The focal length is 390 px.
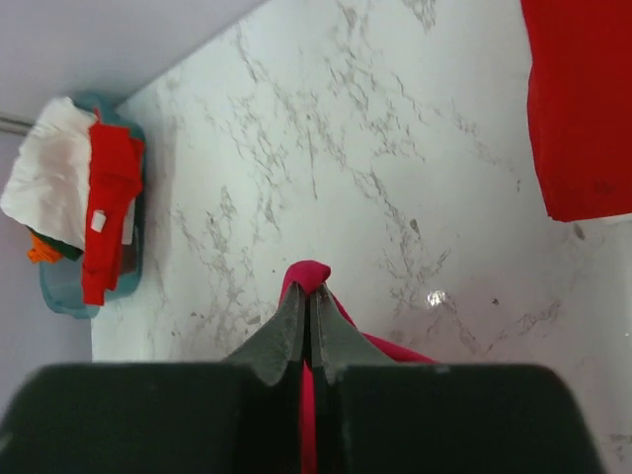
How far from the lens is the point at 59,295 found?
0.713 meters

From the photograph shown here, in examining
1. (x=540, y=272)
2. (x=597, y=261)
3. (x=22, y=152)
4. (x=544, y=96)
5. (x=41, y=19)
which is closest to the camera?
(x=544, y=96)

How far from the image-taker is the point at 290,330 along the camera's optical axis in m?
0.097

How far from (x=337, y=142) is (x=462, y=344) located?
0.774ft

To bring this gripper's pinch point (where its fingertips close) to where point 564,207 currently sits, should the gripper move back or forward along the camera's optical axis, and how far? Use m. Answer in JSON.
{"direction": "forward", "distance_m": 0.056}

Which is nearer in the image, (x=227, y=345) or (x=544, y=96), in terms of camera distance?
(x=544, y=96)

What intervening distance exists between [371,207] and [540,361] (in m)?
0.196

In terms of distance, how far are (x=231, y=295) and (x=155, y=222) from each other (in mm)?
216

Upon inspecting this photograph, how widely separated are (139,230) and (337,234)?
15.79 inches

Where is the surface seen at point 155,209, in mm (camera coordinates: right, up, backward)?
(-260, 46, -631)

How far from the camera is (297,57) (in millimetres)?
455

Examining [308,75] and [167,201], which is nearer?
[308,75]

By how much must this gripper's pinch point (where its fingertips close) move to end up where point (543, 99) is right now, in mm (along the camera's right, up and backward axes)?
(131, 99, -67)

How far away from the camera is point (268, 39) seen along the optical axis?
0.486 metres

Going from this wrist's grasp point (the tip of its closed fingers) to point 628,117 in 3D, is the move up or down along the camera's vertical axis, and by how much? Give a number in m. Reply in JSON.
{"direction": "up", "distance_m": 0.079}

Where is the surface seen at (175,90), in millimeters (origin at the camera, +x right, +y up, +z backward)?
(-221, 234, -609)

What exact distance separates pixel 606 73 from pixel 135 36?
1.852ft

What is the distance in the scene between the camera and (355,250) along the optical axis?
399mm

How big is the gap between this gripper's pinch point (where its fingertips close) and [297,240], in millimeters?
298

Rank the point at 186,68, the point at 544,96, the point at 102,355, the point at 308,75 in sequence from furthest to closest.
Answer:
the point at 102,355 > the point at 186,68 > the point at 308,75 > the point at 544,96

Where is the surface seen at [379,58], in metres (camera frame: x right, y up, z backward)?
(0.066, 0.181, -0.389)

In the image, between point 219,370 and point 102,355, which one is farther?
point 102,355

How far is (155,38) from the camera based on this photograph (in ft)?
1.791

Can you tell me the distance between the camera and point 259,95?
0.493 m

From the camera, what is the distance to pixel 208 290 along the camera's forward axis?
0.542 meters

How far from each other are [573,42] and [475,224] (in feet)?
0.506

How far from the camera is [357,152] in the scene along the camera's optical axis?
1.313 feet
